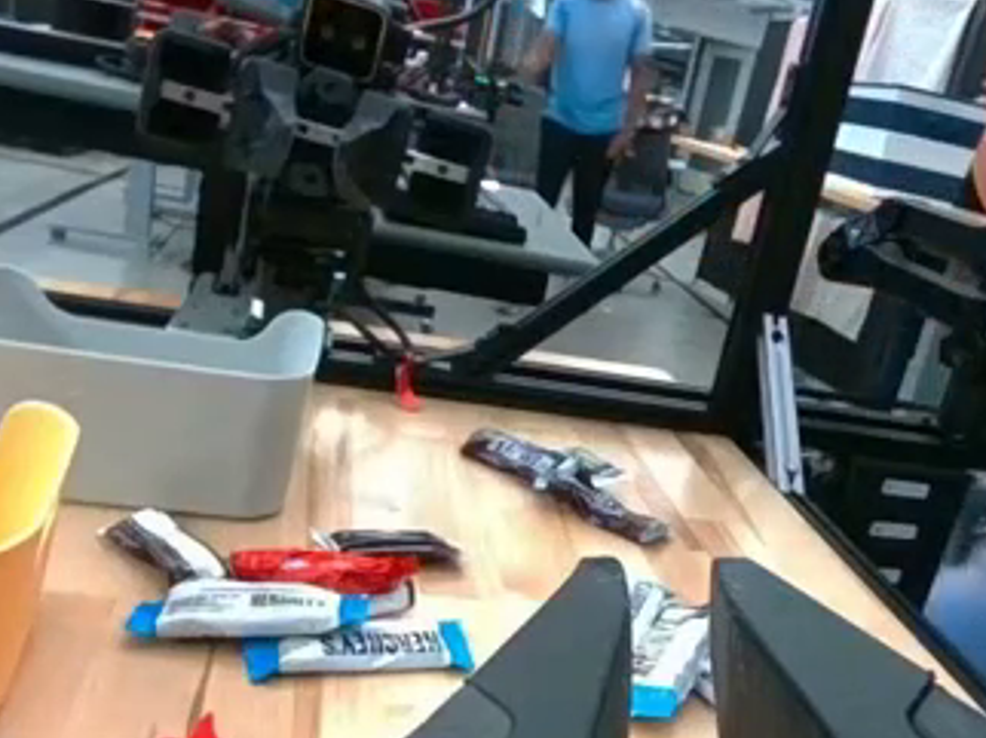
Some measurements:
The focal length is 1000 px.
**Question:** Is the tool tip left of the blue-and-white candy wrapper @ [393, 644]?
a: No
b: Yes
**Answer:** a

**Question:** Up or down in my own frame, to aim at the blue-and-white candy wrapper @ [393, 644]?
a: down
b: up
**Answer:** a

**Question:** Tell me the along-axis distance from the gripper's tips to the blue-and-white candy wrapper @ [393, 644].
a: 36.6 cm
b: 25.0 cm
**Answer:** b

